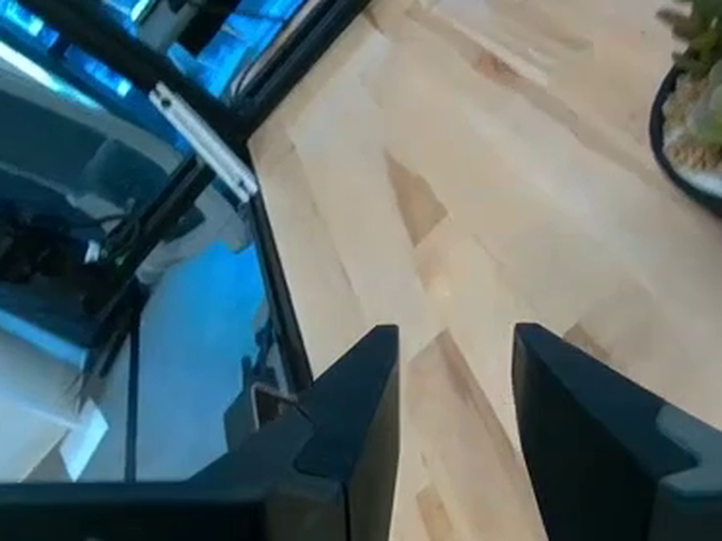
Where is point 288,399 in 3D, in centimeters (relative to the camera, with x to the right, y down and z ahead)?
(-4.0, 7.2, 36.1)

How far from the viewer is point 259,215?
0.59 metres

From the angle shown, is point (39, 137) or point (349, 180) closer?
point (349, 180)

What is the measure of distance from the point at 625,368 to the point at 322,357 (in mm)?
207

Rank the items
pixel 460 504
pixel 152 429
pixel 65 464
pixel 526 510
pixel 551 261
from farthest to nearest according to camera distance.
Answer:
pixel 65 464 > pixel 152 429 > pixel 551 261 > pixel 460 504 > pixel 526 510

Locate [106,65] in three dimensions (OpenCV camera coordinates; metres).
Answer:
(-0.252, -0.204, 0.632)

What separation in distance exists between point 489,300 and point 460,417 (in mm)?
63

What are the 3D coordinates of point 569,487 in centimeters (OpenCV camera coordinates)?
(2.7, 2.8, 8.0)

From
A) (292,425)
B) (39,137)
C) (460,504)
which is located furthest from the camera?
(39,137)

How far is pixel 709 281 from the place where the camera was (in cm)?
24.6

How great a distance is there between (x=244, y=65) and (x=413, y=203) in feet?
1.43

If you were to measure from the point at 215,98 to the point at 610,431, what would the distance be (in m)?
0.68

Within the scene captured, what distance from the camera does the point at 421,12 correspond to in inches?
21.80

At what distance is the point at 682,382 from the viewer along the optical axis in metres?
0.24

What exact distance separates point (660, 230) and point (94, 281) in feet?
2.22

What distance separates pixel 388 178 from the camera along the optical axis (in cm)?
46.0

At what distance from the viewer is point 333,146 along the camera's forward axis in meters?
0.55

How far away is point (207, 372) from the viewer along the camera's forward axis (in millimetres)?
2395

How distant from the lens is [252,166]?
667 millimetres

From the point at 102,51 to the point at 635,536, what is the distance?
2.196 feet

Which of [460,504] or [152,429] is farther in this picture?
[152,429]

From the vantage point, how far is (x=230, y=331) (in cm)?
240.9

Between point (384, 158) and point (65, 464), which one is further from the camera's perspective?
point (65, 464)
